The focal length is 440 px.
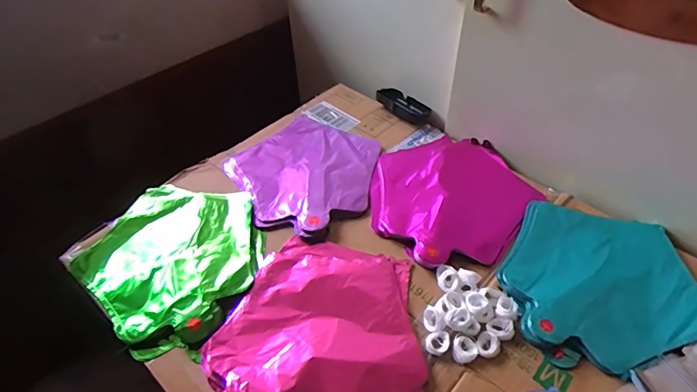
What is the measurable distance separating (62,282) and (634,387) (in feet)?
4.254

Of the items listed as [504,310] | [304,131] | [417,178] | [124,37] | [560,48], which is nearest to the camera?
[504,310]

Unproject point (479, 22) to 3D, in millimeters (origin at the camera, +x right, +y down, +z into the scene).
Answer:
(186, -248, 631)

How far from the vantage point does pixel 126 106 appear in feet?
3.286

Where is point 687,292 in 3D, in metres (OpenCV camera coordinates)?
(0.423, 0.121, 0.552)

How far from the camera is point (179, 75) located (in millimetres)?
1040

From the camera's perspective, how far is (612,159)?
2.100 ft

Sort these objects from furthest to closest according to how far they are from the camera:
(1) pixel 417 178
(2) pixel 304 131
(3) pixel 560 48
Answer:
1. (2) pixel 304 131
2. (1) pixel 417 178
3. (3) pixel 560 48

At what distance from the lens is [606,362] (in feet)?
1.617

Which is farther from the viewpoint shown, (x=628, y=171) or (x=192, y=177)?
(x=192, y=177)

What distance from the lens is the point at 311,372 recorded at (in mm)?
484

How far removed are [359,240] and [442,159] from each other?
0.210 meters

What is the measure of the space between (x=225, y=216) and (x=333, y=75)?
2.140 feet

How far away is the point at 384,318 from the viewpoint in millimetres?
533

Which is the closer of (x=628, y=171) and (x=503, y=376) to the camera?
(x=503, y=376)

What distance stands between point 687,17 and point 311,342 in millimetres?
548

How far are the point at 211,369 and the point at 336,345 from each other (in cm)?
14.2

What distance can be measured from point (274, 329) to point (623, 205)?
0.528m

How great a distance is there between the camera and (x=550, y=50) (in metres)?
0.611

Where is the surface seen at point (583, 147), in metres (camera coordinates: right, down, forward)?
(0.346, -0.071, 0.652)

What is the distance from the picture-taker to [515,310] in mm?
530

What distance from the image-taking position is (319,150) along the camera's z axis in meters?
0.757

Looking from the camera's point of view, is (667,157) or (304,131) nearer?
(667,157)
